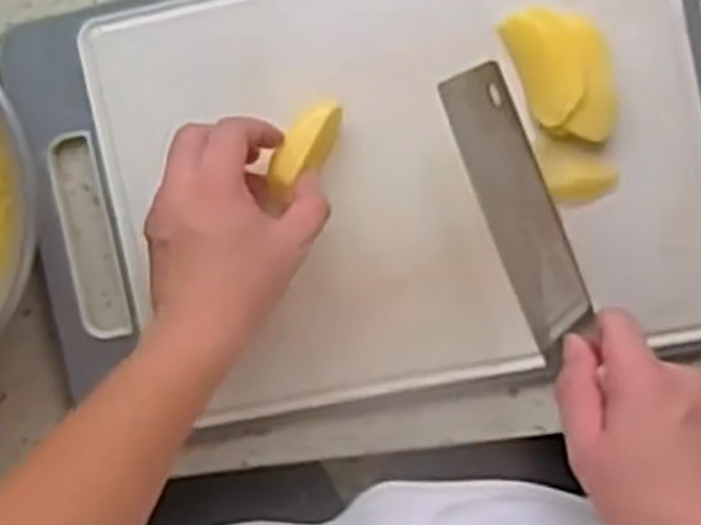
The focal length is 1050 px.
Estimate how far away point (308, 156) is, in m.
0.63
